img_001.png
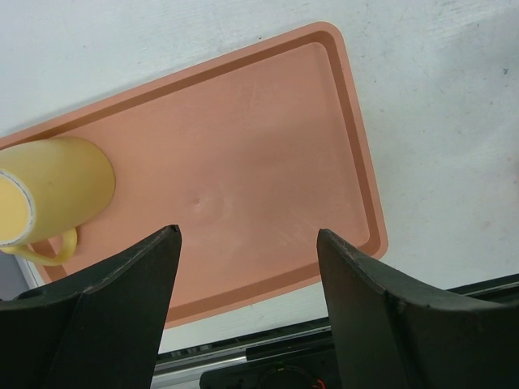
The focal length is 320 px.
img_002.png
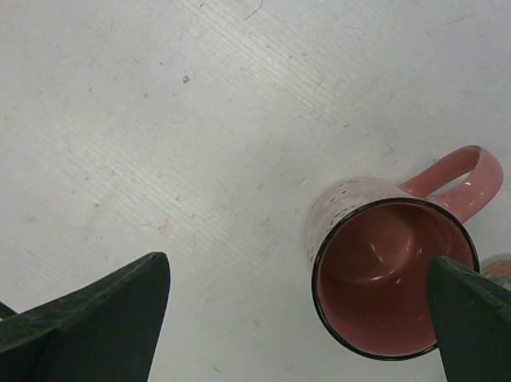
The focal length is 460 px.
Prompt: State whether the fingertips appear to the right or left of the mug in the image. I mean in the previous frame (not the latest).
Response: right

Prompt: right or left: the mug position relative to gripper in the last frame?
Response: right

